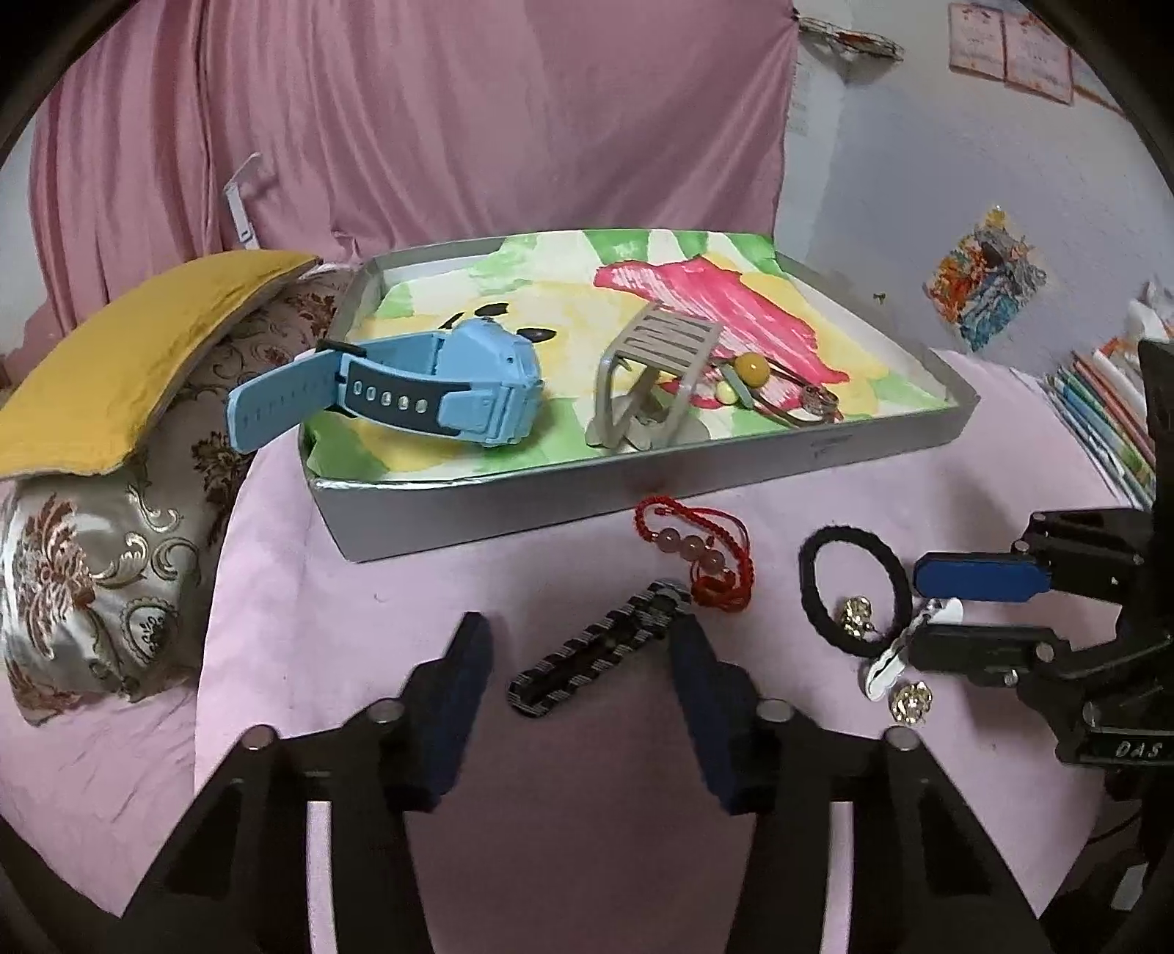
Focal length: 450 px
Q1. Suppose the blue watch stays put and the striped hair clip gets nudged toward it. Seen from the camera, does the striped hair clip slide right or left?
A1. Left

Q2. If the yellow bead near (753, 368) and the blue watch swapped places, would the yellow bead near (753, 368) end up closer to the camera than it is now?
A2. Yes

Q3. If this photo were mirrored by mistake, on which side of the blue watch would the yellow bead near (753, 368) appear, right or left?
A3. Left

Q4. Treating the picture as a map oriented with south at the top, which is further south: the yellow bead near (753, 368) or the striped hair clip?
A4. The yellow bead

